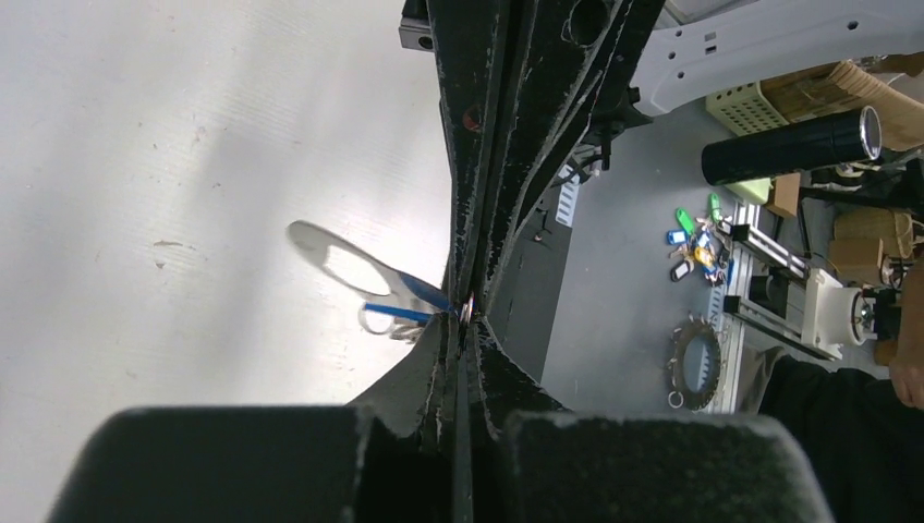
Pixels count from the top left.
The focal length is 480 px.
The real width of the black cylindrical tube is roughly 2.5 in.
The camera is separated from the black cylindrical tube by 24.3 in.
